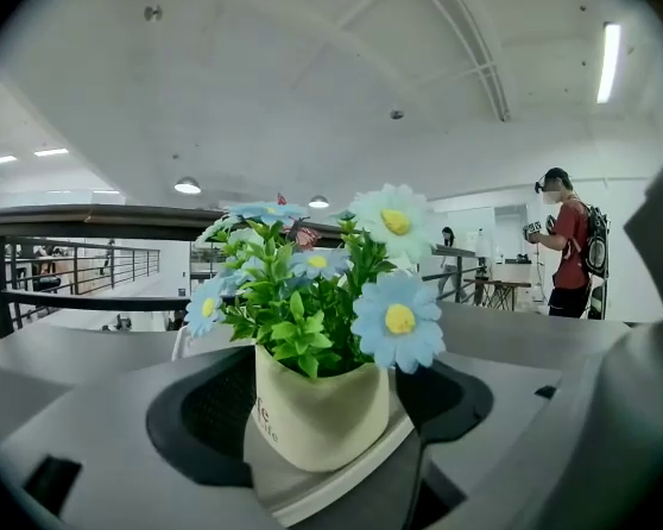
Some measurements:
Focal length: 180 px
> depth from camera for point column 494, row 219
3.59 m
> depth from camera for point column 265, row 128
2.95 m
> Distance of point column 237, row 185 from the lens?
5.03 m
> Let me know whether point column 284, row 111 is farther from the camera than 2 m. (Y/N)
Y
> Judging from the image, how far is point column 273, row 144 from point column 265, row 128?
0.50 m
